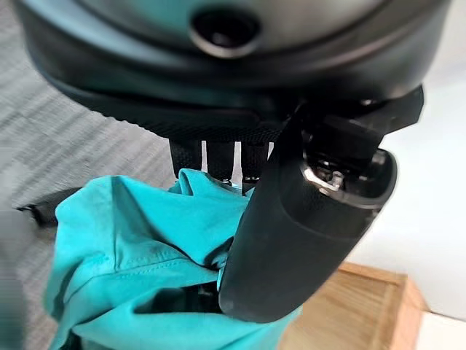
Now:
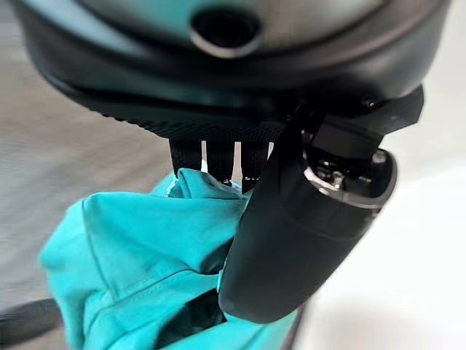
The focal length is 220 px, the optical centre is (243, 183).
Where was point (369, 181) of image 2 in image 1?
on the gripper
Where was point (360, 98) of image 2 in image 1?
on the gripper
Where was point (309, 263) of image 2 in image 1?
on the gripper
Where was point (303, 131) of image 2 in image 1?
on the gripper
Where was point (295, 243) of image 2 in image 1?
on the gripper
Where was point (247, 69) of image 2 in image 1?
on the gripper
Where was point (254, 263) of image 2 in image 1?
on the gripper
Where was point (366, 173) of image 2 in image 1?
on the gripper
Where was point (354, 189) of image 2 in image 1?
on the gripper
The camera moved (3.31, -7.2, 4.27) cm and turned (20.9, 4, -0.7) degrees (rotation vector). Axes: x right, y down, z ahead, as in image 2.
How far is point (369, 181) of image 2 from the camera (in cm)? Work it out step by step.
Match in image 1: it moves with the camera, so can't triangulate
Depth ≈ 6.5 cm
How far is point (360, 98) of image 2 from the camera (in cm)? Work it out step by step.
Match in image 1: it moves with the camera, so can't triangulate
Depth ≈ 6.3 cm
